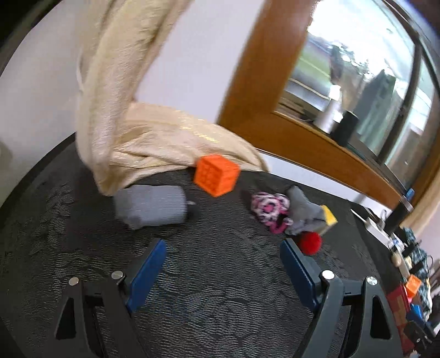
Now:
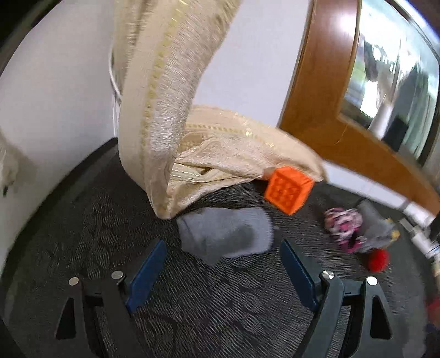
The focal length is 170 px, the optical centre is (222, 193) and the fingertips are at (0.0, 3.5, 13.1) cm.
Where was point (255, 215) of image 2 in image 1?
[171, 191]
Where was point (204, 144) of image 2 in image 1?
[143, 136]
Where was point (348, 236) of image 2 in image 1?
[273, 217]
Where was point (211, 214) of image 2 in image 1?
[137, 189]
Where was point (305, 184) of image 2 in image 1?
[230, 169]
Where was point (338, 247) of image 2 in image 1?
[264, 228]
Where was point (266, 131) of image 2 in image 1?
[201, 125]
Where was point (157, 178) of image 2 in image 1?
[99, 161]
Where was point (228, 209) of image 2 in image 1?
[150, 186]
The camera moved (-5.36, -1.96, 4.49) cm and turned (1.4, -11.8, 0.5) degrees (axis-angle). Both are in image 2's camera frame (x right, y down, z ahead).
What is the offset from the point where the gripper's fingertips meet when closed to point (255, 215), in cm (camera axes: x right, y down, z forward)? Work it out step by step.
Match in image 1: (171, 191)
Lens distortion: small
With the camera's turn undone = (171, 191) rotated by (-1.4, 11.8, -0.5) degrees = (207, 195)
Shift in x = 207 - 255 = -48 px
Pixels from centre = 207 - 222 = -15 px
Depth = (focal length * move right - pixels from centre * move ahead) / shift = (170 * (-5.36) - (-15) * 4.49) / (-48) = (-911.2 - (-67.35)) / (-48) = -843.85 / (-48) = 17.6 cm
Right of the camera = (x - centre x) * depth / focal length = (255 - 222) * 17.6 / 170 = 3.4 cm
Down from the camera = (y - centre y) * depth / focal length = (215 - 193) * 17.6 / 170 = 2.3 cm
Offset = (right, down, depth) - fingertips = (3.4, 2.3, 17.6) - (0.0, 3.5, 13.1) = (3.4, -1.2, 4.5) cm
Between the fingers? no
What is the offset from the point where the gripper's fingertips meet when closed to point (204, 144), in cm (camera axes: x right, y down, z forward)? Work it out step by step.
Match in image 1: (143, 136)
Lens distortion: too large to triangulate
Depth: about 22.9 cm
Right of the camera: about -2.5 cm
Down from the camera: about -6.8 cm
Offset = (right, down, depth) - fingertips = (-2.5, -6.8, 22.9) - (0.0, 3.5, 13.1) = (-2.5, -10.3, 9.8) cm
Between the fingers? no
